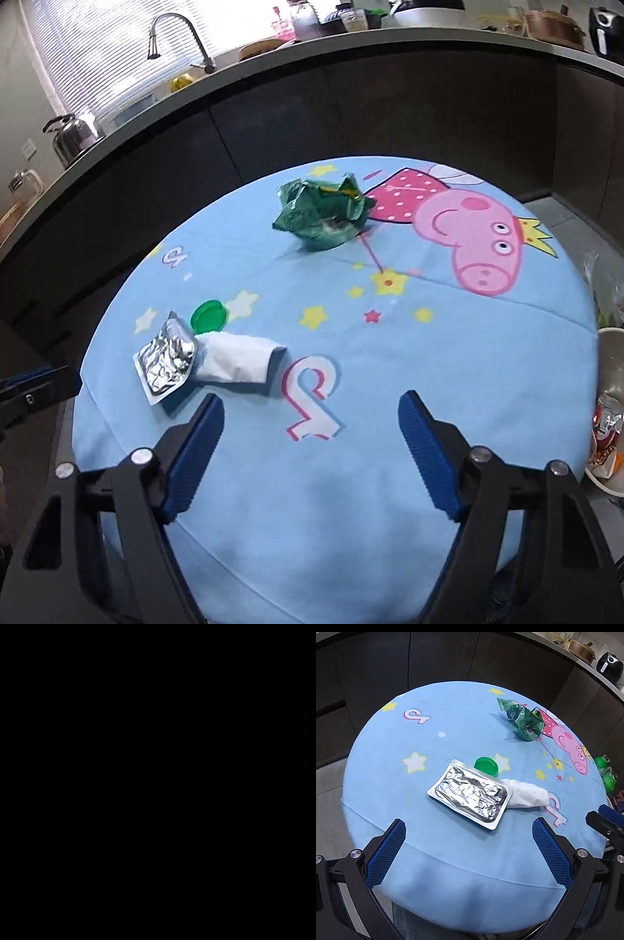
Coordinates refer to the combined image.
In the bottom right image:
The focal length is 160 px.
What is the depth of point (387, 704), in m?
0.287
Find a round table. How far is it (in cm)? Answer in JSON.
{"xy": [376, 764], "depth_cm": 21.0}
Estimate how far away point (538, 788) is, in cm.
22.5
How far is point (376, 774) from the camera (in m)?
0.202
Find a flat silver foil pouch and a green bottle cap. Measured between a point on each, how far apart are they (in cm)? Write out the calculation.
Flat silver foil pouch: pixel (470, 795), depth: about 20.0 cm
Green bottle cap: pixel (486, 766), depth: about 24.5 cm
Gap in the image plane: about 4.7 cm
Depth gap = 24.5 - 20.0 = 4.5 cm
Distance = sqrt(gap in the image plane^2 + depth gap^2) = sqrt(4.7^2 + 4.5^2) = 6.5 cm
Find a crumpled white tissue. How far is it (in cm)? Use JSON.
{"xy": [526, 796], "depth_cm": 21.4}
